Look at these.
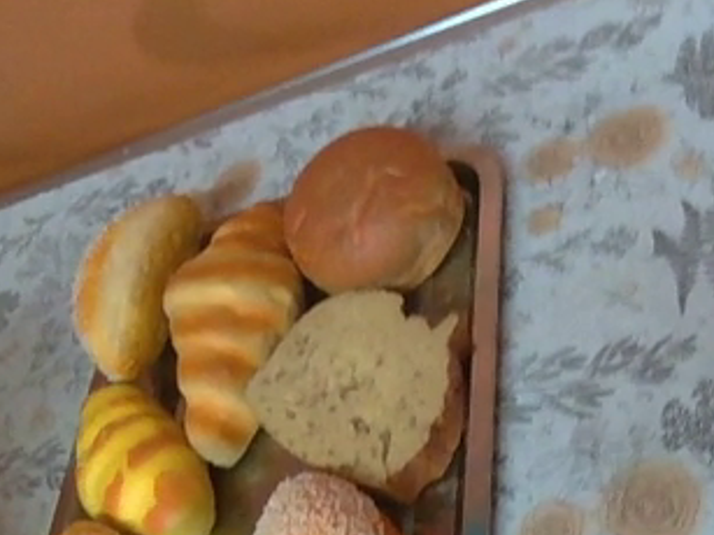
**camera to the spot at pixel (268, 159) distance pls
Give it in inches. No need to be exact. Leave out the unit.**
24

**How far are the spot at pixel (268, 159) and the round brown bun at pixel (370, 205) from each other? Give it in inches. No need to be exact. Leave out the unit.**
7

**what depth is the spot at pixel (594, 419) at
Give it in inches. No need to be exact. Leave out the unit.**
14

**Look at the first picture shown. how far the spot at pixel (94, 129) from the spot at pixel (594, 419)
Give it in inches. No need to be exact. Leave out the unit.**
20

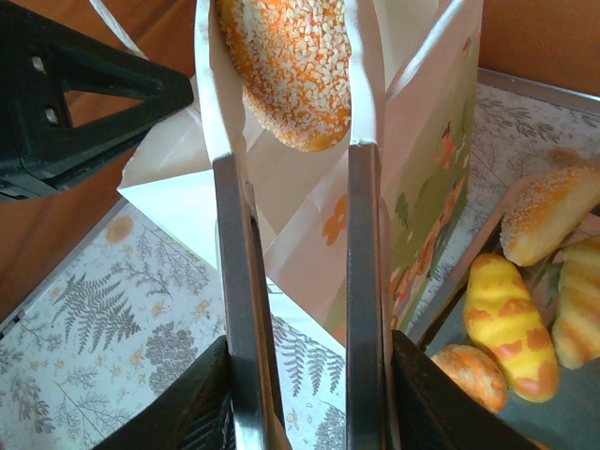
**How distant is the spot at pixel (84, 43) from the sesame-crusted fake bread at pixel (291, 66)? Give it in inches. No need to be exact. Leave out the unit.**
4

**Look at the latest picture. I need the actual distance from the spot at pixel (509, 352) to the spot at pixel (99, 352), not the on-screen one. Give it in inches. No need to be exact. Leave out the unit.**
18

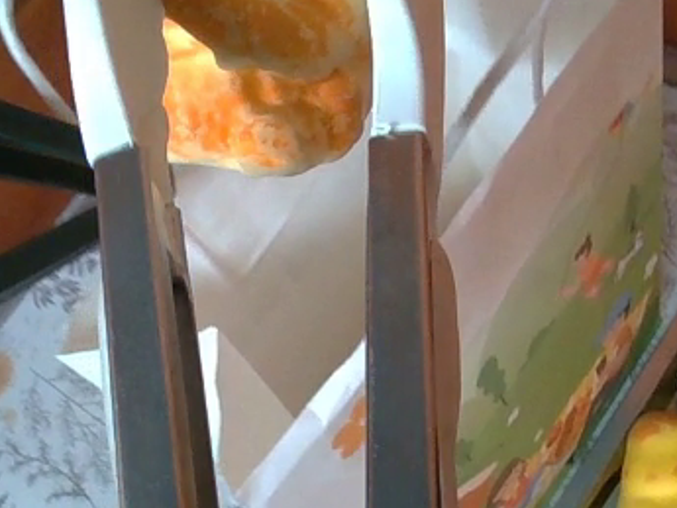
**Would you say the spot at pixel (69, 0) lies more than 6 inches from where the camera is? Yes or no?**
No

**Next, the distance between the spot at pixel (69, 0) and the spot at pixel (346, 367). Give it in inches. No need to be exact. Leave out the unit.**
5

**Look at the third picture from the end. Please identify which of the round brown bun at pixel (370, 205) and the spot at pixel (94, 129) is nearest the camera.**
round brown bun at pixel (370, 205)

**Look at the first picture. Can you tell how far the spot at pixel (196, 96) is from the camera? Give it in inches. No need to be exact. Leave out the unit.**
27

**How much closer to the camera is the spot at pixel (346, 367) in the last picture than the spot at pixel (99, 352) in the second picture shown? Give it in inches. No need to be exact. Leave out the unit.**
9

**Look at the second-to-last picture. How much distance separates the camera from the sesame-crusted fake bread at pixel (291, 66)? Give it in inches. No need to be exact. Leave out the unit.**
4

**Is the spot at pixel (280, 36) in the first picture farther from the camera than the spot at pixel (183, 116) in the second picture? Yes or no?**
Yes

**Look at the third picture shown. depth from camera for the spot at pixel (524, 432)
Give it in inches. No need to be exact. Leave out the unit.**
13

